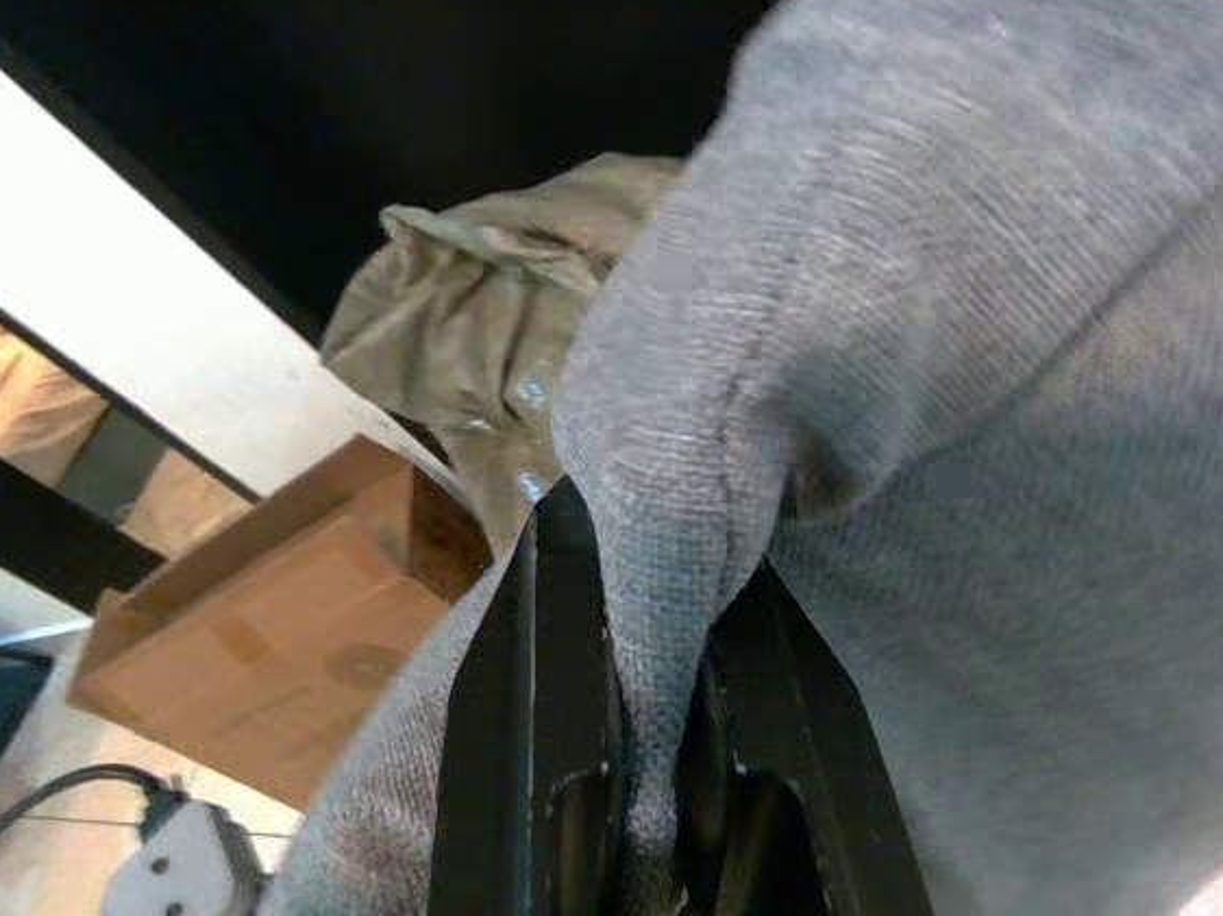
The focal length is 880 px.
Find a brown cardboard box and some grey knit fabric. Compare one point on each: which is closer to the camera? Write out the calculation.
Brown cardboard box: pixel (251, 655), depth ≈ 99.9 cm
Grey knit fabric: pixel (932, 294), depth ≈ 7.2 cm
Compare the depths: 7.2 < 99.9
Answer: grey knit fabric
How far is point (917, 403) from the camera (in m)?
0.07
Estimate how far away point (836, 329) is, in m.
0.07
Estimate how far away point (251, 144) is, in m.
0.93
